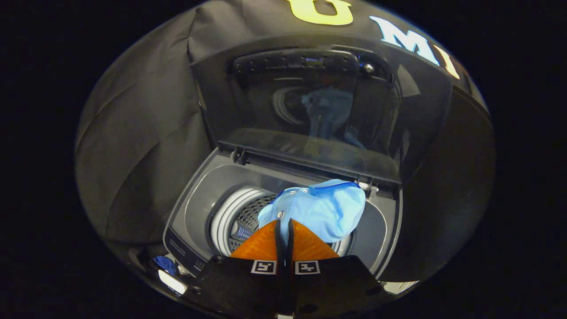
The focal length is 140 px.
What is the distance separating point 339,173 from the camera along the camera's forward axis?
0.263 m

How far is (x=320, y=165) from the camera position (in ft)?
0.889

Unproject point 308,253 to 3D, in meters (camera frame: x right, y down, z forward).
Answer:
(0.014, 0.073, 0.079)

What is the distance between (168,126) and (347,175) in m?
0.641

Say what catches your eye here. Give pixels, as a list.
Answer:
- light blue garment [326,211]
- control strip [181,252]
- grey top-loading washing machine [195,208]

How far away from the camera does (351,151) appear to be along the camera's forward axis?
0.243m

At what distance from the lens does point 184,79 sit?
1.200 ft

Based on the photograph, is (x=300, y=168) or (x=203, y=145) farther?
(x=203, y=145)

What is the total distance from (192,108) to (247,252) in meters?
0.636

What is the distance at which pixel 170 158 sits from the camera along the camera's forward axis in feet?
1.460

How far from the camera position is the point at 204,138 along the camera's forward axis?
56.1 cm

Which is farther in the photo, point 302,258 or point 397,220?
point 397,220

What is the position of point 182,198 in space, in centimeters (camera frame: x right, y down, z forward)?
(-22.7, 9.2, 23.6)

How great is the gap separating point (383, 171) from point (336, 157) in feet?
0.333

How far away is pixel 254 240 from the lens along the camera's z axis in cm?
9.5

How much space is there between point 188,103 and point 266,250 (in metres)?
0.642

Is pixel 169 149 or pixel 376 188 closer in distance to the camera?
pixel 376 188

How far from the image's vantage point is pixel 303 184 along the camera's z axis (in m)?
0.267
